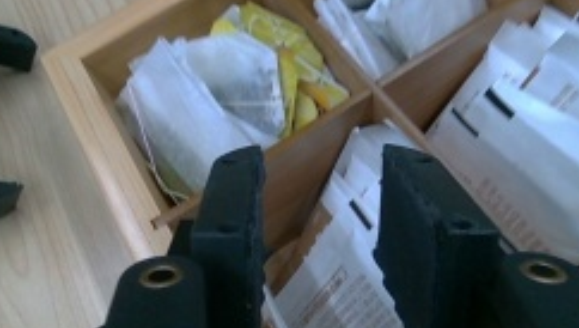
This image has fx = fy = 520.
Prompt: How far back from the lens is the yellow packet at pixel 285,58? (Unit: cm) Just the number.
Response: 16.4

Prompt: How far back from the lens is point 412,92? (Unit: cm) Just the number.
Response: 15.3

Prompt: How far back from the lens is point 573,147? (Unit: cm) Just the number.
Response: 13.1

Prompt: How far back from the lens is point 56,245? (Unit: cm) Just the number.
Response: 22.5

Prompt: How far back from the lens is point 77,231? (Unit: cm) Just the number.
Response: 22.7

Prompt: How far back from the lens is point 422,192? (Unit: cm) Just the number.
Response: 8.3

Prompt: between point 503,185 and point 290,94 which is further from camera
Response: point 290,94

